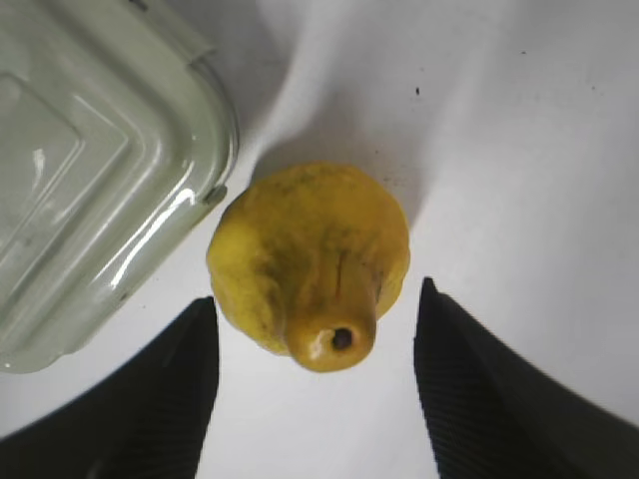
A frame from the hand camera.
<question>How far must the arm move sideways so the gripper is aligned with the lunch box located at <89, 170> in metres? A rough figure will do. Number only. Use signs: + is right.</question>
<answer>-0.07</answer>
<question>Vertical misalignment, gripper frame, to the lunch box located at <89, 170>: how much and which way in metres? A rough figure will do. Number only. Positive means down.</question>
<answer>-0.03</answer>
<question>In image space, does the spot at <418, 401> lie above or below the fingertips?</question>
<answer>below</answer>
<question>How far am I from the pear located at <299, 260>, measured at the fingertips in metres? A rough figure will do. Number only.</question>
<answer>0.03</answer>
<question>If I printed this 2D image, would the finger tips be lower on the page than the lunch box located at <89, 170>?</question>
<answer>yes</answer>
